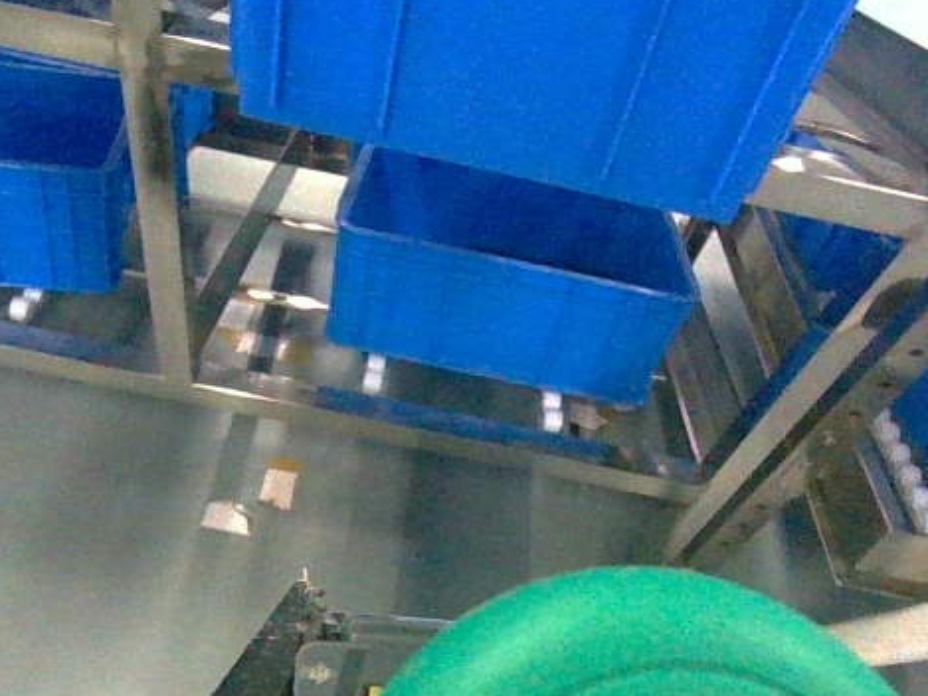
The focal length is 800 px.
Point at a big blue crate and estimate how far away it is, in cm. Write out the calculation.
Position in the image: (467, 271)
Edge pixels: (339, 241), (682, 318)
Size in the image = √((682 − 339)² + (318 − 241)²) = 352 px
Real size ≈ 40.6 cm
Depth = focal length × real size / size in the image = 800 × 40.6 / 352 = 92.3 cm
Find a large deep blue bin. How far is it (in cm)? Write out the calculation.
Position in the image: (626, 70)
Edge pixels: (238, 81), (810, 81)
Size in the image = 810 − 238 = 572 px
Real size ≈ 32.2 cm
Depth = focal length × real size / size in the image = 800 × 32.2 / 572 = 45.0 cm
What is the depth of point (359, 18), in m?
0.433
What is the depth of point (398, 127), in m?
0.472
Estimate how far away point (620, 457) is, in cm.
94.7
